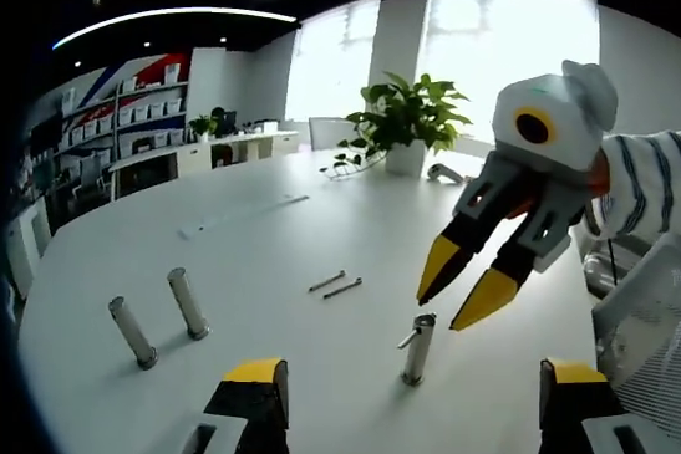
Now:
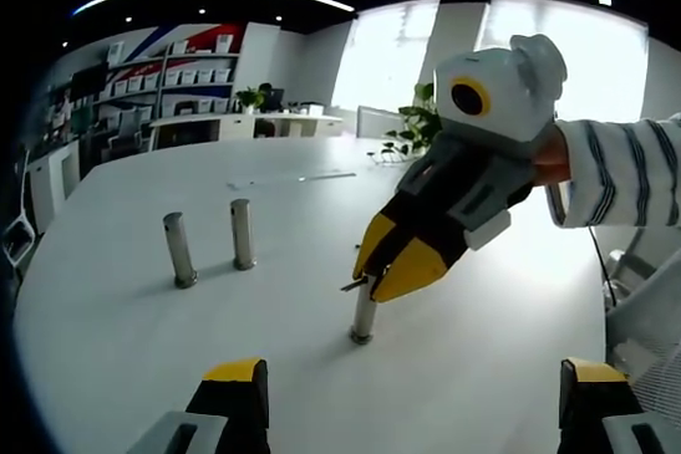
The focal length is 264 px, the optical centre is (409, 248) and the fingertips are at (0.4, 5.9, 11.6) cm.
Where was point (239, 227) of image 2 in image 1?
[181, 296]
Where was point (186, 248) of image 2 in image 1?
[138, 329]
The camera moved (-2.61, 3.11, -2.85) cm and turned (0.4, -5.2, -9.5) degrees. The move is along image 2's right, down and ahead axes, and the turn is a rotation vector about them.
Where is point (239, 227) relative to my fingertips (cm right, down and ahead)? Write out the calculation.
Same point in image 1: (181, 296)
Lens distortion: too large to triangulate
Depth ≈ 20.1 cm
Right of the camera ≈ -15.2 cm
Down from the camera ≈ -2.0 cm
From the fingertips = (right, down, depth) − fingertips = (-15.2, -2.0, 20.1) − (0.4, 5.9, 11.6) = (-15.6, -7.9, 8.5) cm
Would the fingertips close on that exact spot? no
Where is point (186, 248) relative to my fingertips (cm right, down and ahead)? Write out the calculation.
Same point in image 1: (138, 329)
Lens distortion: too large to triangulate
Depth ≈ 16.8 cm
Right of the camera ≈ -19.3 cm
Down from the camera ≈ -0.1 cm
From the fingertips = (right, down, depth) − fingertips = (-19.3, -0.1, 16.8) − (0.4, 5.9, 11.6) = (-19.7, -6.0, 5.2) cm
Would the fingertips close on that exact spot? no
